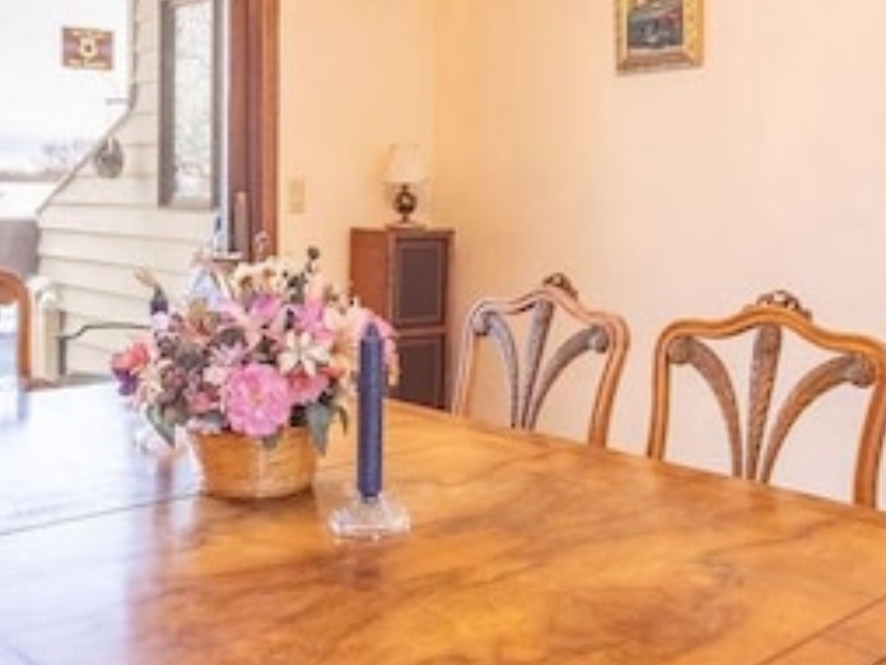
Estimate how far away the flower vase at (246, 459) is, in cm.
155.5
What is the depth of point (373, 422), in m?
1.437
